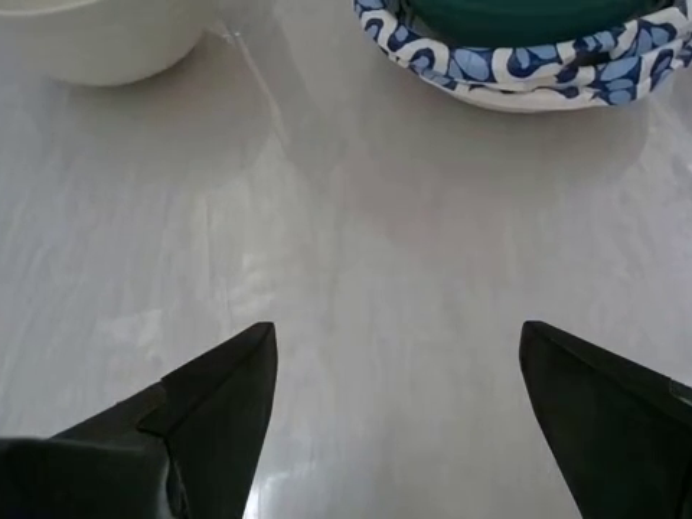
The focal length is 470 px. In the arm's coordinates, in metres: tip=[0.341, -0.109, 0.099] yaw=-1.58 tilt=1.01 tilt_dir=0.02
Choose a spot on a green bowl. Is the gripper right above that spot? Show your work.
Green bowl: pixel (539, 22)
Going straight down, the gripper lands at: (393, 456)
Gap right in the image ≈ 0.073 m
Gap up in the image ≈ 0.160 m
Image right, in the arm's axes = (cos(yaw), sin(yaw)) = (cos(-1.58), sin(-1.58)) = (-0.009, -1.000)
Image up, in the arm's axes = (-sin(yaw), cos(yaw)) = (1.000, -0.009)
Move = gap right · image right + gap up · image up = 0.073 · (-0.009, -1.000) + 0.160 · (1.000, -0.009) = (0.159, -0.074) m
Goal = tip + move = (0.341, -0.109) + (0.159, -0.074) = (0.500, -0.183) m
Length of the move = √(0.159² + (-0.074)²) = 0.175 m
Lined up (within 0.02 m)? 0.175 ≥ 0.02, so no
